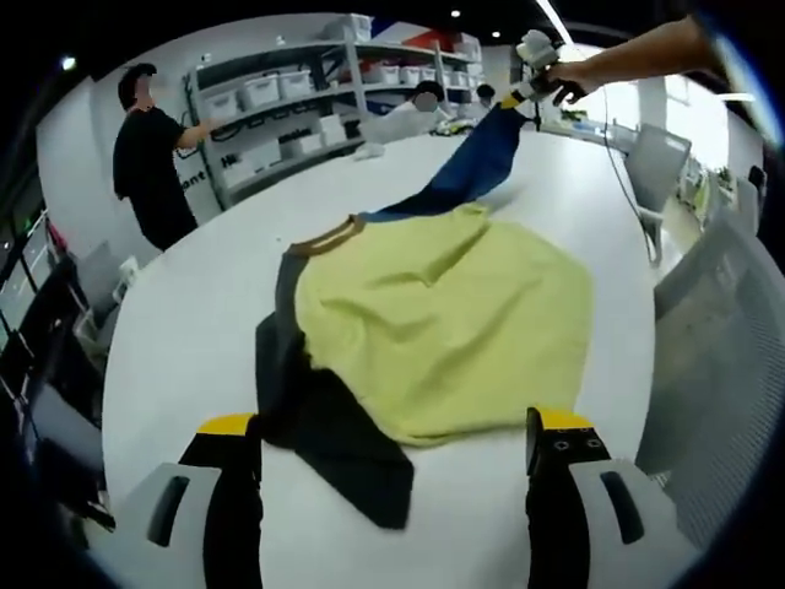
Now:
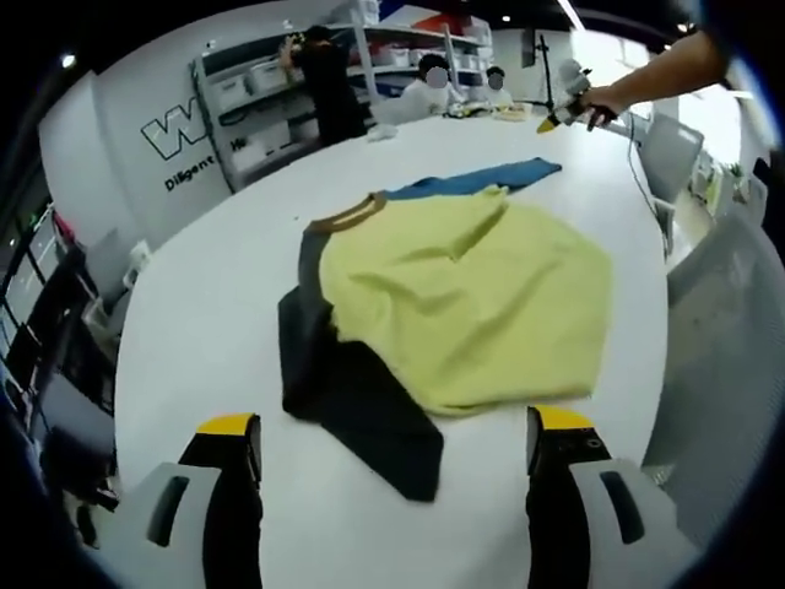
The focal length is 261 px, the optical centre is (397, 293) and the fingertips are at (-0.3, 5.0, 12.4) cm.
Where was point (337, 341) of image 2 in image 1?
[311, 368]
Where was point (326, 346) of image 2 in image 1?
[300, 373]
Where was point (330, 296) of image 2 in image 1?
[303, 323]
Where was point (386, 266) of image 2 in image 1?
[361, 292]
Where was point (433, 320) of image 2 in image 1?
[404, 348]
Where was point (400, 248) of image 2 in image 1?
[375, 273]
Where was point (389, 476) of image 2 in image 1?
[361, 504]
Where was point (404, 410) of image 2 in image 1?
[375, 438]
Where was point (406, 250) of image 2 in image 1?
[381, 275]
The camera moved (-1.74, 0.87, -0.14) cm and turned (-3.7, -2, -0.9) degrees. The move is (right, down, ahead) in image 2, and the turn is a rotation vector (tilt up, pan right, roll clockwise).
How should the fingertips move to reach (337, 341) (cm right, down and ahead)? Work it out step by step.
Match in image 1: (311, 368)
Lens distortion: too large to triangulate
Estimated depth ≈ 22.2 cm
Right of the camera ≈ -5.2 cm
Down from the camera ≈ 4.2 cm
Offset = (right, down, depth) - fingertips = (-5.2, 4.2, 22.2) - (-0.3, 5.0, 12.4) = (-4.9, -0.8, 9.8) cm
If I closed now, would that point be between the fingertips? no
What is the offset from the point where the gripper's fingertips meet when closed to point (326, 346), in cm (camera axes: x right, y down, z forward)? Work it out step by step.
Match in image 1: (300, 373)
Lens distortion: too large to triangulate
Estimated depth ≈ 21.2 cm
Right of the camera ≈ -6.0 cm
Down from the camera ≈ 4.4 cm
Offset = (right, down, depth) - fingertips = (-6.0, 4.4, 21.2) - (-0.3, 5.0, 12.4) = (-5.7, -0.6, 8.8) cm
If I closed now, would that point be between the fingertips? no
